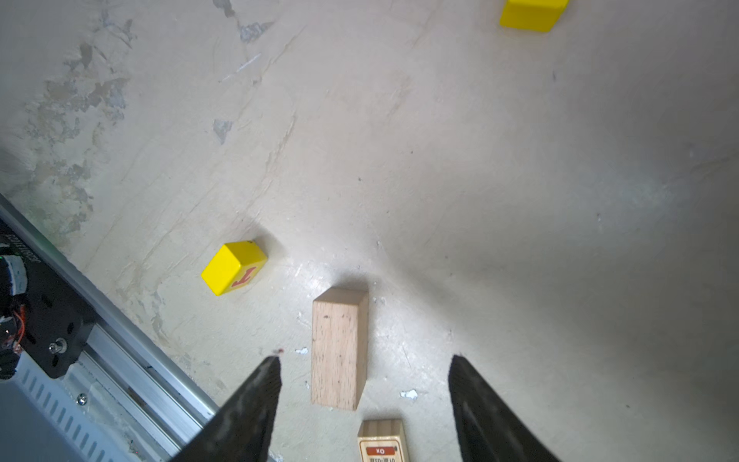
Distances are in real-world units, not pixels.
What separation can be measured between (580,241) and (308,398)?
20.4 cm

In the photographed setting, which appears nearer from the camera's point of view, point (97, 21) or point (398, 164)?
point (398, 164)

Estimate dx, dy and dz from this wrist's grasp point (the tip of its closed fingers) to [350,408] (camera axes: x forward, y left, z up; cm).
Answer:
(6.0, 0.8, -5.0)

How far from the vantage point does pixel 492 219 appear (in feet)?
0.529

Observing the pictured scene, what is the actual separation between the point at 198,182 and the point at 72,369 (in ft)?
0.690

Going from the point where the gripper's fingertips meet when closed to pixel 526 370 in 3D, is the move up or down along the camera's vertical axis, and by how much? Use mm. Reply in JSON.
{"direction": "down", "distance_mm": 32}

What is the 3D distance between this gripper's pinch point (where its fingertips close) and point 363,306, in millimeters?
71

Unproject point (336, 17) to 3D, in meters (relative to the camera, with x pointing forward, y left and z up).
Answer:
(0.179, 0.020, 0.134)

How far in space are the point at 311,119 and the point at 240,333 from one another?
161mm

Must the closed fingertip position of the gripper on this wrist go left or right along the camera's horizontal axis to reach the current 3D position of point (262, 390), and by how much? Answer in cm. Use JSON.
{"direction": "left", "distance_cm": 3.0}

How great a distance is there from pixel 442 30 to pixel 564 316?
0.179 meters

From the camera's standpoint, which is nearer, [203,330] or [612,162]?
[612,162]

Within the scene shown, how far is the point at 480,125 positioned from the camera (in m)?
0.161

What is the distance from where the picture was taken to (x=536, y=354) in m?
0.158

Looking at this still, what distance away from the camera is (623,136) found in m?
0.145

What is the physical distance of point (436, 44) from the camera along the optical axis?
16.5 centimetres

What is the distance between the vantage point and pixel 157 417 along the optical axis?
22.5 centimetres

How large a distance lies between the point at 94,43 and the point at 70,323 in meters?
0.230

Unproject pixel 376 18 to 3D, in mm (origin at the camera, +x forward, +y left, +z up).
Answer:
(173, -7, 129)

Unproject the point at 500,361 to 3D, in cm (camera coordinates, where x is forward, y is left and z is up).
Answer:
(16.3, -8.5, -7.9)

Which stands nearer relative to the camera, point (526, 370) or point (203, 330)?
point (526, 370)

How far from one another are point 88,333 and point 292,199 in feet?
0.757

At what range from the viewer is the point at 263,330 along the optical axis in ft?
0.650

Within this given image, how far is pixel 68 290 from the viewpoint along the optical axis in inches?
9.35

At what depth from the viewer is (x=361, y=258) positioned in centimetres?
18.0
